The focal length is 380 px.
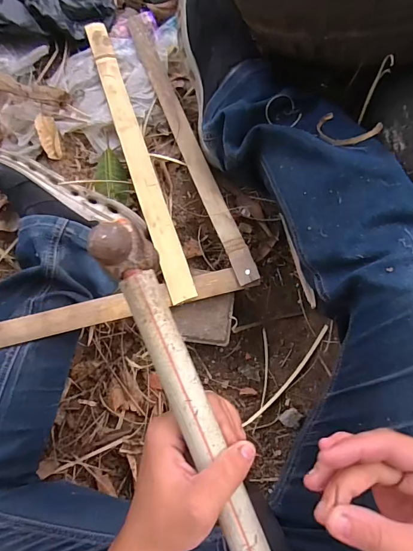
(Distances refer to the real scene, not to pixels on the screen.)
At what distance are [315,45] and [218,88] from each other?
138 mm

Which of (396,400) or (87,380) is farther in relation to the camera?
(87,380)

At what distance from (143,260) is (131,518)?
0.184 metres

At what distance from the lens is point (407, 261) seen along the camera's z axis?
0.334 metres

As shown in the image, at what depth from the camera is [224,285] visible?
0.500m

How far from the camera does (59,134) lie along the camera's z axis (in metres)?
0.616

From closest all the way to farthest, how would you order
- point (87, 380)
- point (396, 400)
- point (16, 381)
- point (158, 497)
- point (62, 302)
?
point (158, 497), point (396, 400), point (16, 381), point (62, 302), point (87, 380)

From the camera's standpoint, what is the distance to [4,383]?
445mm

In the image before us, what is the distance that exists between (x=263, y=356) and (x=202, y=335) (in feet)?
0.373

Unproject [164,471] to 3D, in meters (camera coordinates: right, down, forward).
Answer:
(-0.028, 0.132, 0.252)

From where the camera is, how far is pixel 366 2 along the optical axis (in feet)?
1.140

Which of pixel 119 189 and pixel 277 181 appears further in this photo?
pixel 119 189

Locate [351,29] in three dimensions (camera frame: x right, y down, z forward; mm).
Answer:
(144, -245, 375)

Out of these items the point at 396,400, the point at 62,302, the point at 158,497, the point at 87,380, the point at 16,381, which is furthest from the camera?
the point at 87,380

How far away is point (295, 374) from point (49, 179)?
44.4cm

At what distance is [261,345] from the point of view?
55.3 cm

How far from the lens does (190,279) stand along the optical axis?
0.492 metres

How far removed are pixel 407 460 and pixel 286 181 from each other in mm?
316

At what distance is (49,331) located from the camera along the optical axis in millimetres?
473

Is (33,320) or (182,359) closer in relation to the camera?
(182,359)

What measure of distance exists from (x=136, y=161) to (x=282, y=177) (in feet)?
0.755

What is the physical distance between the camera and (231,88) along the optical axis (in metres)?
0.499

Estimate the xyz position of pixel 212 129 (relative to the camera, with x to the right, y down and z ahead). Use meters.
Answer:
(0.008, -0.199, 0.511)
